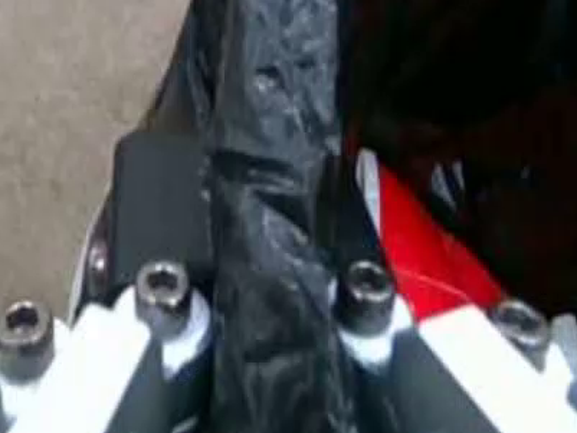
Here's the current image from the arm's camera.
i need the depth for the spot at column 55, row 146 Roughly 558 millimetres from the viewpoint.
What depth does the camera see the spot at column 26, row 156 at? It's 545 millimetres away.
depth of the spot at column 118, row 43 624 millimetres.
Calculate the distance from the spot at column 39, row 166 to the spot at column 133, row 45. 135 millimetres
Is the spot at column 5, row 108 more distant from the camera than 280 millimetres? Yes
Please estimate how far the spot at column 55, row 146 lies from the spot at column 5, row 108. Just about 50 millimetres.
